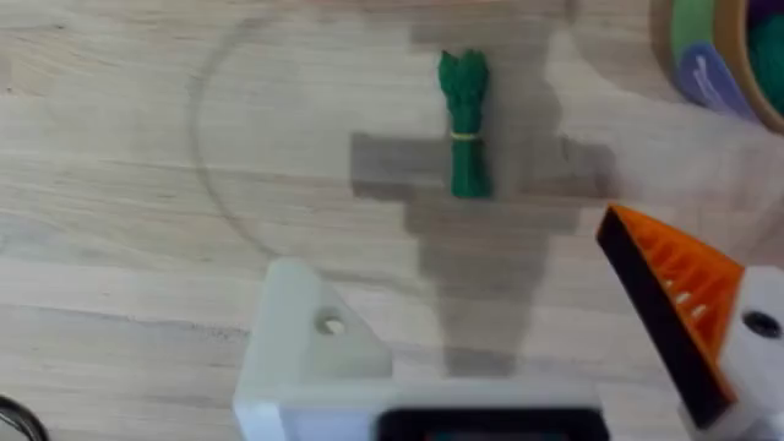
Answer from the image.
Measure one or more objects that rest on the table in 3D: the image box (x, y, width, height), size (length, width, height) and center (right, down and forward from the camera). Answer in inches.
- green thread bundle: [439, 50, 52, 148]; [3.9, 1.2, 1.1]; [2.0, -2.5, 12.4] in

